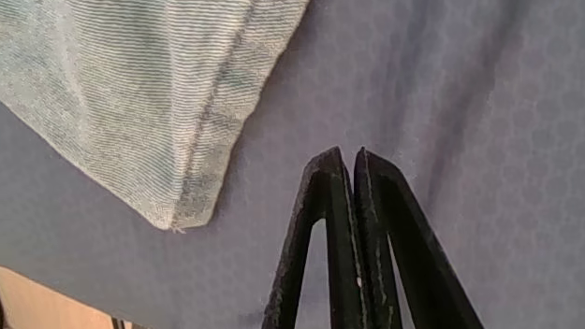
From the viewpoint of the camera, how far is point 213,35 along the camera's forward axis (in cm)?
19.9

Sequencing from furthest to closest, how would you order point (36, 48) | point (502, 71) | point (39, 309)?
1. point (39, 309)
2. point (36, 48)
3. point (502, 71)

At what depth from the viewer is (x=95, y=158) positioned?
0.25 m

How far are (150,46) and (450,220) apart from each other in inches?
4.82

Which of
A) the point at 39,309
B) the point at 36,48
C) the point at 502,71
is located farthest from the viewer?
the point at 39,309

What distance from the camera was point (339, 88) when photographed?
7.89 inches

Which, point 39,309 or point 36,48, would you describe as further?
point 39,309

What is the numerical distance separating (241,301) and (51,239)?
0.377 ft

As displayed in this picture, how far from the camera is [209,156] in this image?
22.3cm

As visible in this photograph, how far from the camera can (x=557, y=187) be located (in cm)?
17.9

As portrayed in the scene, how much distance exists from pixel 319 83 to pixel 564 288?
10.2 cm

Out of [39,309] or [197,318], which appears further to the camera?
[39,309]

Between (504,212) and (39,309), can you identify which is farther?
(39,309)

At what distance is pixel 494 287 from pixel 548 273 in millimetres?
18

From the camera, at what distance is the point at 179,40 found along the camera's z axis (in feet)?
0.67

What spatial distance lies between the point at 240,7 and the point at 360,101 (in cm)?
4.9

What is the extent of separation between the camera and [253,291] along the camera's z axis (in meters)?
0.26

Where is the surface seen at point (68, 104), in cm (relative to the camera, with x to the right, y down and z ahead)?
(-9.1, -2.4, 24.7)

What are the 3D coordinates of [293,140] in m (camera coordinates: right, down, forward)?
(0.000, -0.008, 0.216)

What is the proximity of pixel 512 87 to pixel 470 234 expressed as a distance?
50 mm

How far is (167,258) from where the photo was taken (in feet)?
0.91

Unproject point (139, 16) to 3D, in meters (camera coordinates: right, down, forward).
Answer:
(-0.054, -0.053, 0.216)

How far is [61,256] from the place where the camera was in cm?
31.8
